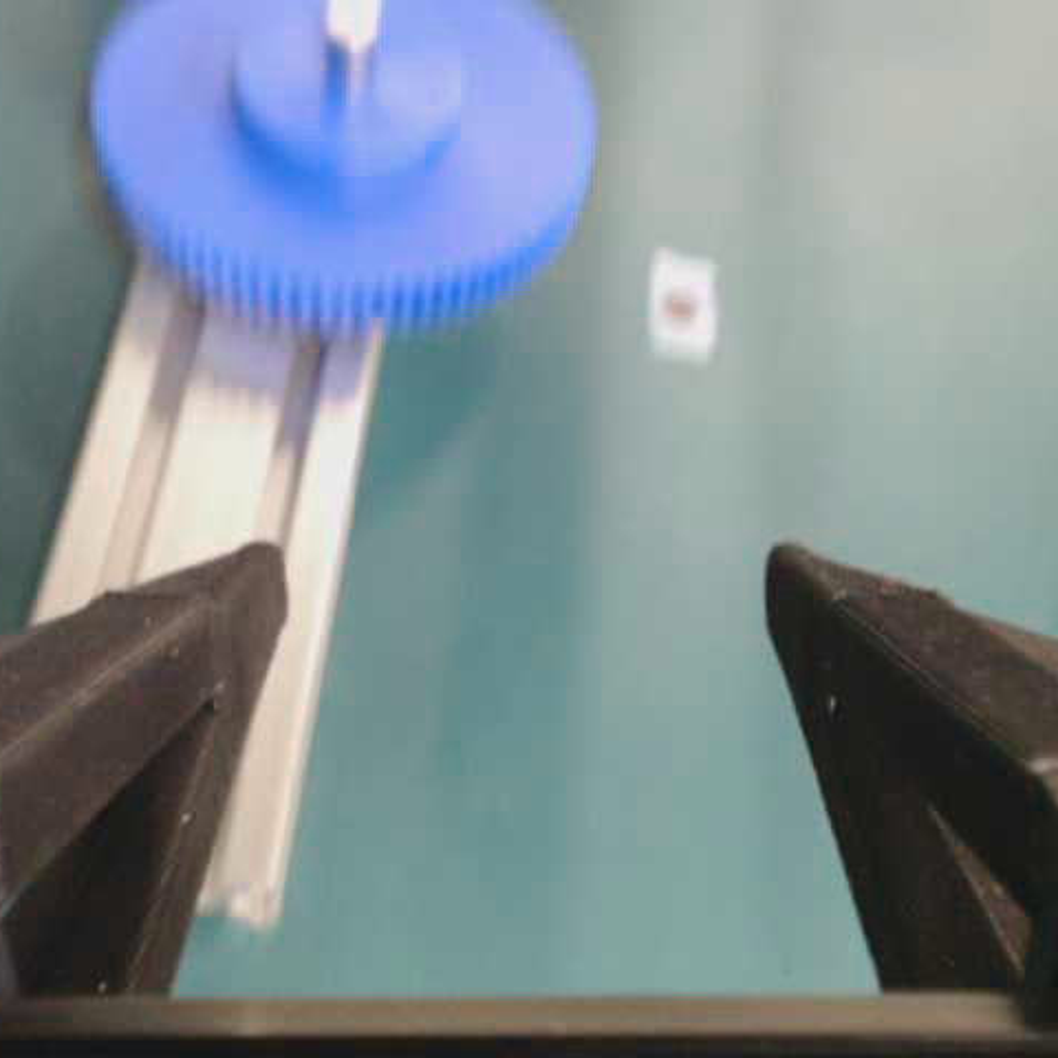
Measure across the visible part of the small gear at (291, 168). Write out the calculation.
True size ~ 12.0 cm
Opposite edges: (104, 168), (591, 168)
Size in pixels = 591 - 104 = 487 px
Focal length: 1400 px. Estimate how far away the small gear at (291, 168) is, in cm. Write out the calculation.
Distance from the camera = focal length * true size / size in pixels = 1400 * 12.0 / 487 = 34.5 cm
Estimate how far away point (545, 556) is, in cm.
36.4
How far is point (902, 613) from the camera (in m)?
0.13
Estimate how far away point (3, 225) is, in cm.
39.0
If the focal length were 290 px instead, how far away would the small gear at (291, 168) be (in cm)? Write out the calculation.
Distance from the camera = focal length * true size / size in pixels = 290 * 12.0 / 487 = 7.1 cm
